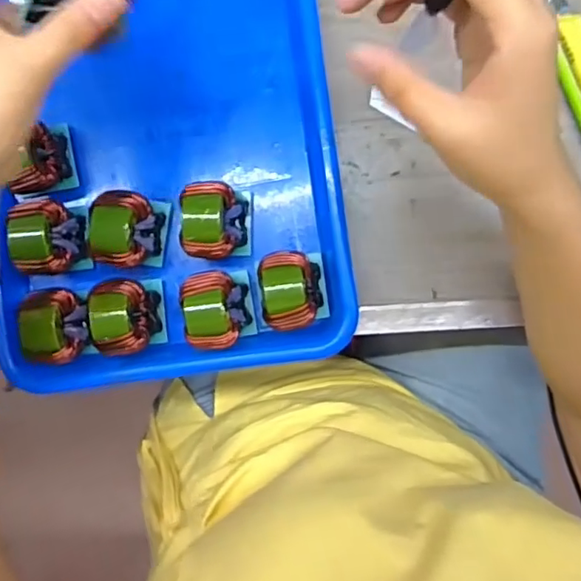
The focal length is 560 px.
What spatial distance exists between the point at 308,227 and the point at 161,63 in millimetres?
160

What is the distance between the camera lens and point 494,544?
0.872 ft

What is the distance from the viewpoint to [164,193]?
0.401 m

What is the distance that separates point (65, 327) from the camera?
0.382m

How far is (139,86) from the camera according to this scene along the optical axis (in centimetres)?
40.5

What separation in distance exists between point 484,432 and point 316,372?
15.3 cm

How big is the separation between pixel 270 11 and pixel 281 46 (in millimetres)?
24

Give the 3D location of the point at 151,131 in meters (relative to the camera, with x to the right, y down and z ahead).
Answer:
(-0.101, -0.114, 0.406)

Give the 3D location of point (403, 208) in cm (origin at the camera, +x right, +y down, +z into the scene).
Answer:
(7.7, -5.6, 38.2)

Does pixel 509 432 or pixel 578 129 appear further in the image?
pixel 509 432

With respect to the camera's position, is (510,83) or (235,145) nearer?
(510,83)

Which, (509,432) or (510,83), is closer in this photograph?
(510,83)

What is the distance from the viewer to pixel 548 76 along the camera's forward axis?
22.0 cm

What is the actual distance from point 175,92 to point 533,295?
0.278m

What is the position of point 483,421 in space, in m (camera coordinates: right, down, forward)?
(0.166, 0.113, 0.485)

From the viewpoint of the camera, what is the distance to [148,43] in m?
0.401

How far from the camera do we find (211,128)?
402 mm

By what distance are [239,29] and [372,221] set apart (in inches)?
6.41

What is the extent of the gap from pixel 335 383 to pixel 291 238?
0.144 m

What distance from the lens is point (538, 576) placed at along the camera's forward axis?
25.7 centimetres

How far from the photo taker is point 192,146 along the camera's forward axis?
1.325 feet

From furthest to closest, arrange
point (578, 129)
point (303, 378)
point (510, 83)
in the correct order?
1. point (303, 378)
2. point (578, 129)
3. point (510, 83)

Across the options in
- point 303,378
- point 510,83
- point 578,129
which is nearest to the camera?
point 510,83
